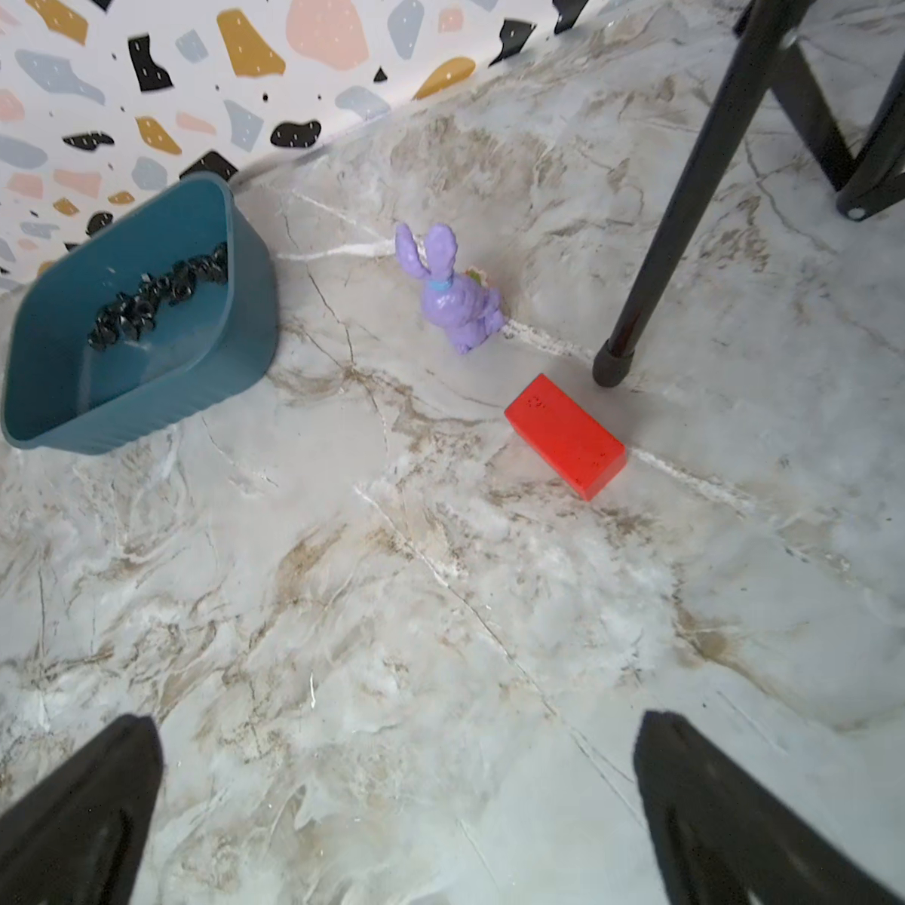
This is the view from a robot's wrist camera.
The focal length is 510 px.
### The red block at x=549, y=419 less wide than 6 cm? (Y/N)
Y

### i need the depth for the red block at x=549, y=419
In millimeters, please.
I'd say 257 mm.

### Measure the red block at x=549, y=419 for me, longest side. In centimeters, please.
Roughly 5.9 cm.

